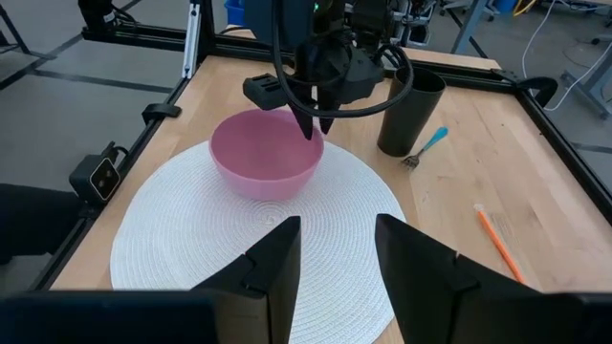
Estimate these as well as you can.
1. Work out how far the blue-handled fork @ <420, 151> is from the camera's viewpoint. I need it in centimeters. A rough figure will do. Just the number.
53
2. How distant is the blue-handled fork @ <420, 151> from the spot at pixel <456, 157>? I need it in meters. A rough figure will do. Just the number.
0.07
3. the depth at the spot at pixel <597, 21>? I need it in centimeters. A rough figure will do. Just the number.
396
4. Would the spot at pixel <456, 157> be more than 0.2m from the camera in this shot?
Yes
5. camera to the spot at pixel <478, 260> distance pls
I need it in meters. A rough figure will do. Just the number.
0.39
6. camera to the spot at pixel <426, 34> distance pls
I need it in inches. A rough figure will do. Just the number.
84
